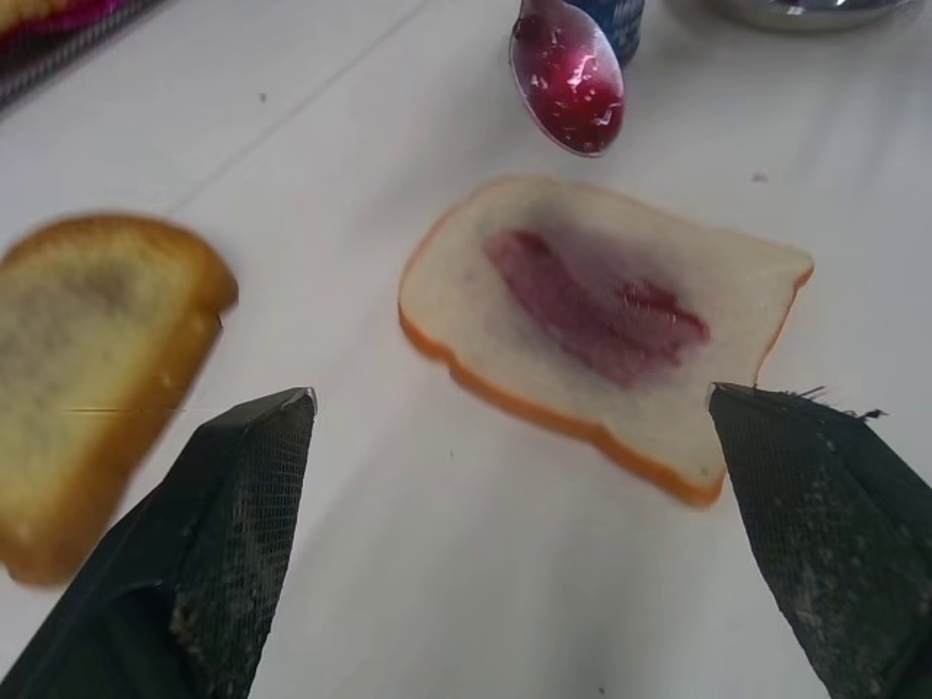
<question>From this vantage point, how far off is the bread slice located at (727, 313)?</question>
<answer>20.5 cm</answer>
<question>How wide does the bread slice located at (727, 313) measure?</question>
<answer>13.2 cm</answer>
